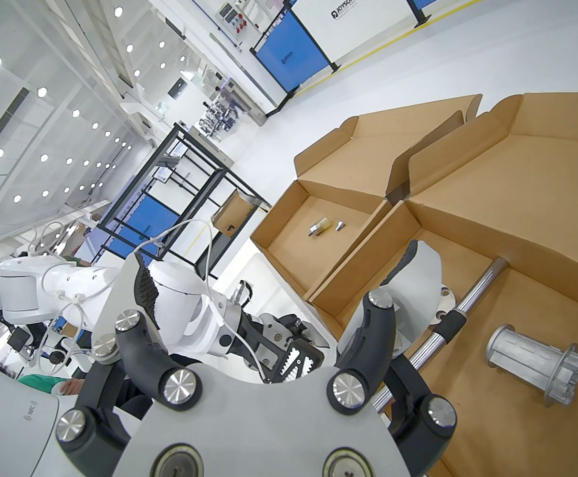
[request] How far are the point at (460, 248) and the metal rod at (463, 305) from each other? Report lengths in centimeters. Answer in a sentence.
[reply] Going straight from the point at (460, 248) to the metal rod at (463, 305) covers 8.8cm.
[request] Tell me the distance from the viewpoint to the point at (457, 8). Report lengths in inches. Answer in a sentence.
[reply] From where the picture was taken, the point at (457, 8) is about 70.2in away.
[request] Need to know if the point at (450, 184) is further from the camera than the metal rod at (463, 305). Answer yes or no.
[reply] yes
